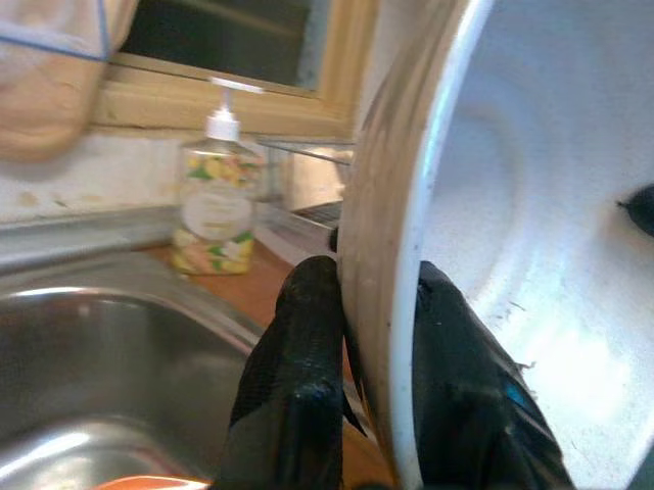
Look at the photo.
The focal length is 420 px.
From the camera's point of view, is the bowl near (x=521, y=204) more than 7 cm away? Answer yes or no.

Yes.

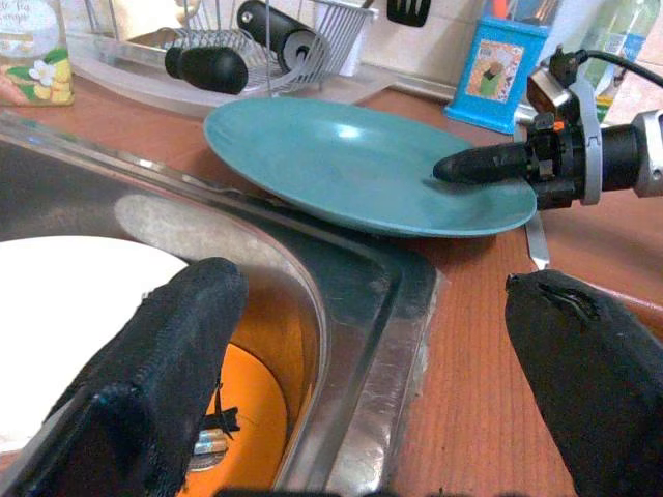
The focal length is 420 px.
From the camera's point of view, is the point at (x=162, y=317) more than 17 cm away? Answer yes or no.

No.

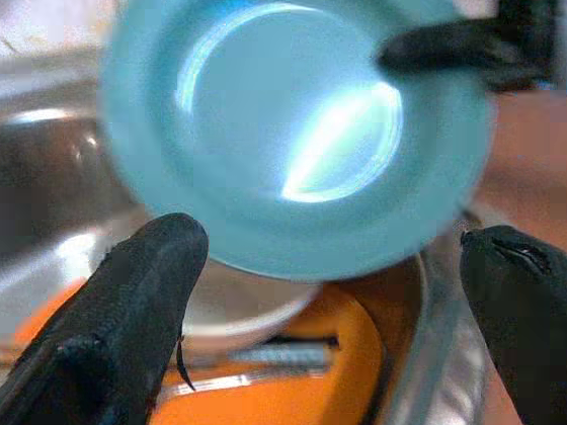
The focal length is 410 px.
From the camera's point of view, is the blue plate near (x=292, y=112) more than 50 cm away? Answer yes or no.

No.

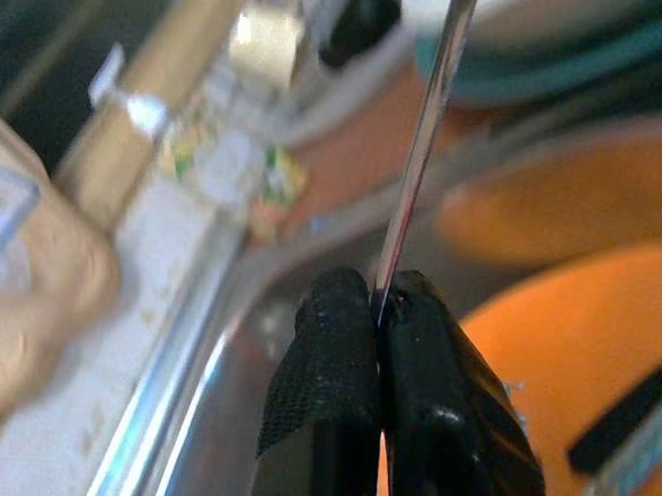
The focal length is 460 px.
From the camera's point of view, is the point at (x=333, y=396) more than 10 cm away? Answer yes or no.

No.

